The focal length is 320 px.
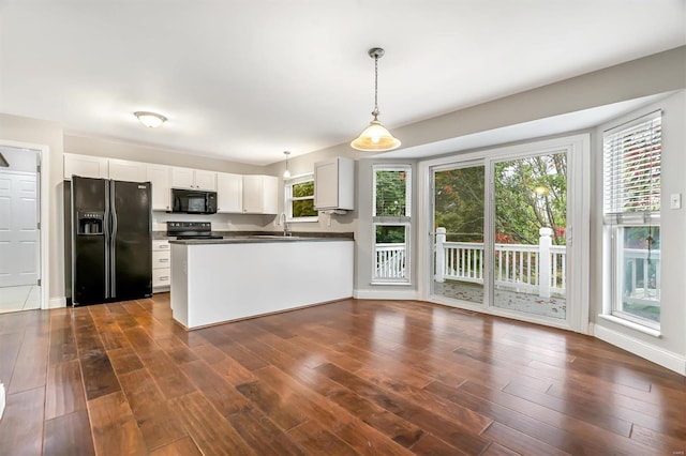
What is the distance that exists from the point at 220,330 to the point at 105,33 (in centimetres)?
266

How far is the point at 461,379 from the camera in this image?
223cm

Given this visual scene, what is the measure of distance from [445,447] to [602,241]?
280 centimetres

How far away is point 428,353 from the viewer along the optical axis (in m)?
2.69

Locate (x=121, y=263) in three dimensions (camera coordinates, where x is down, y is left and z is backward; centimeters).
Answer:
(51, 315, -456)

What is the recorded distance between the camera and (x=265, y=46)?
2379mm

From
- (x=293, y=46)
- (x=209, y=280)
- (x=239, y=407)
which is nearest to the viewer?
(x=239, y=407)

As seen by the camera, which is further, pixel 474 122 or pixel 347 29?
pixel 474 122

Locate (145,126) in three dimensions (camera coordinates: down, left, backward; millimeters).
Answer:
(-1343, 2622, -4246)

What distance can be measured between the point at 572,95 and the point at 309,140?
3330 mm

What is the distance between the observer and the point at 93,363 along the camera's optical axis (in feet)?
8.09

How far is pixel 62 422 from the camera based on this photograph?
1711 millimetres

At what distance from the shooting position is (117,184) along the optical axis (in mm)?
4539

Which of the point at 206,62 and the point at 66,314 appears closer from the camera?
the point at 206,62

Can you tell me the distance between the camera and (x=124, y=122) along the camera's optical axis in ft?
13.4

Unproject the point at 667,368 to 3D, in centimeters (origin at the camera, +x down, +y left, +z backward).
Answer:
(106, -245, -242)

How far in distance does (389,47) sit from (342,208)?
2.60 metres

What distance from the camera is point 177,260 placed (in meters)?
3.57

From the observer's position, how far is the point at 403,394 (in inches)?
79.5

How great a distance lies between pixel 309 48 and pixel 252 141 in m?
2.84

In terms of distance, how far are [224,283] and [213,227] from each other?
3006mm

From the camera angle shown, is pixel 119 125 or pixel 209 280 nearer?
pixel 209 280

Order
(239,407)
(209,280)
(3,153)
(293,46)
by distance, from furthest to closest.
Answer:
(3,153) > (209,280) > (293,46) > (239,407)
